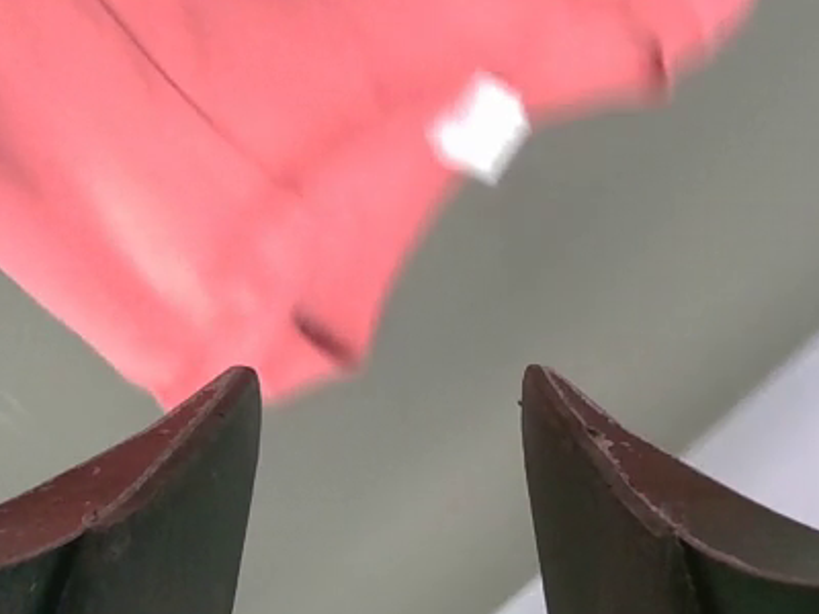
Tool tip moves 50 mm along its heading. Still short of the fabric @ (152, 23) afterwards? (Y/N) Y
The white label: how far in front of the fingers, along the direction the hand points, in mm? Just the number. 127
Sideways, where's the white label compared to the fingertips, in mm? 29 to the right
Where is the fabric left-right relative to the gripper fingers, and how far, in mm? 66 to the left
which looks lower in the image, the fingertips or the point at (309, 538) the point at (309, 538)
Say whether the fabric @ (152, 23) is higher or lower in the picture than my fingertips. higher
